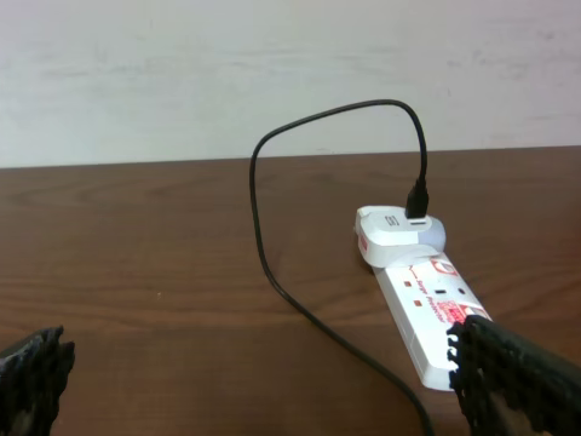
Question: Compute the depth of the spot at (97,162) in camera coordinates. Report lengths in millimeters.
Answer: roughly 591 millimeters

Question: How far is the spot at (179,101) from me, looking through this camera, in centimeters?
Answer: roughly 55.6 centimeters

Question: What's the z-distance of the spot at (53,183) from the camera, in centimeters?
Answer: roughly 53.8 centimeters

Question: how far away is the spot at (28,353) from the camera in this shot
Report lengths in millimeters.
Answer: roughly 79 millimeters

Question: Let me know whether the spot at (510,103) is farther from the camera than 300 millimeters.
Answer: yes

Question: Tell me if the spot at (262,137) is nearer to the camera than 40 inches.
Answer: yes

